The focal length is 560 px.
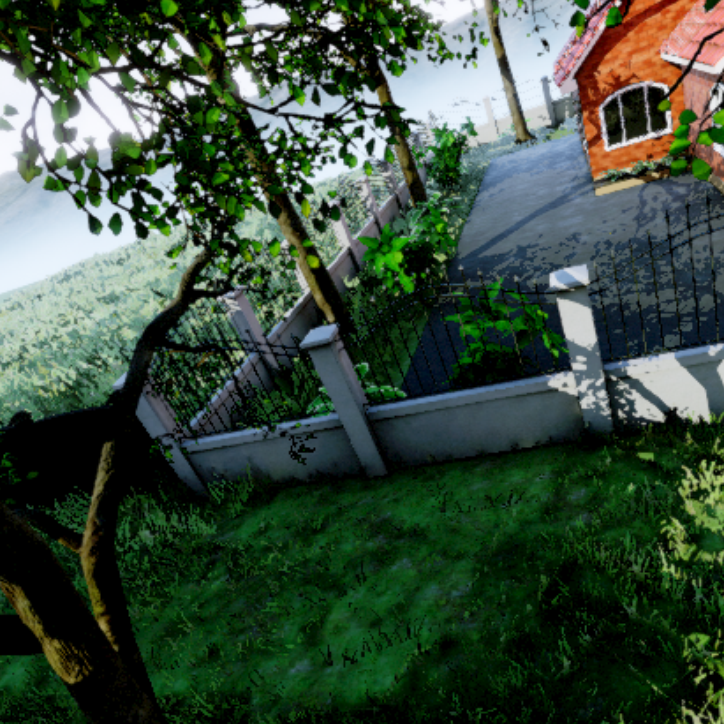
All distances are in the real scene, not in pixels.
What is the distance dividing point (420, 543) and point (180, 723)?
10.2 ft

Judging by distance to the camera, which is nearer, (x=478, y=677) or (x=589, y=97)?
(x=478, y=677)

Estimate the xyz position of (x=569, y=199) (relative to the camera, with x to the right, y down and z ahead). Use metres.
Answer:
(6.86, -5.28, 18.09)

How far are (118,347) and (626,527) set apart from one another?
17072 mm

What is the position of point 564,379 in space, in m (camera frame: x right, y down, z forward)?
(2.61, 0.23, 6.96)

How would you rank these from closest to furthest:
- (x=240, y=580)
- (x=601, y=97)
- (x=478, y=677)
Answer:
(x=478, y=677) → (x=240, y=580) → (x=601, y=97)

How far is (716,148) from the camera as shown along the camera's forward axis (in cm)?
1356

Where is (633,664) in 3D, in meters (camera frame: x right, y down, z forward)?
(2.32, 2.59, 4.45)

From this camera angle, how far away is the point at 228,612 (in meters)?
6.69

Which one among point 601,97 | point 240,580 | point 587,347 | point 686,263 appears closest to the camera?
point 587,347

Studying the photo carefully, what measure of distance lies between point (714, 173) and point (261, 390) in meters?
12.9

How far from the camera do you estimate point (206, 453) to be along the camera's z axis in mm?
9393

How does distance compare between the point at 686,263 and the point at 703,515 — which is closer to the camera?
the point at 703,515

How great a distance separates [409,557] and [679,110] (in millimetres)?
16667

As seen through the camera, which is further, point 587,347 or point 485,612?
point 587,347

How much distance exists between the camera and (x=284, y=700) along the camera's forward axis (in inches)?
219

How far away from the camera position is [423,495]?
7.53 metres

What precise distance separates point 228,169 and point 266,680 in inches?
214

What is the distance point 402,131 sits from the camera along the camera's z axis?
2.66m

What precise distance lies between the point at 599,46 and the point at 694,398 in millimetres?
14008

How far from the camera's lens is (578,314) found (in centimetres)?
638

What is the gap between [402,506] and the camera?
7492mm

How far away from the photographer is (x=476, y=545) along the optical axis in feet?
20.8
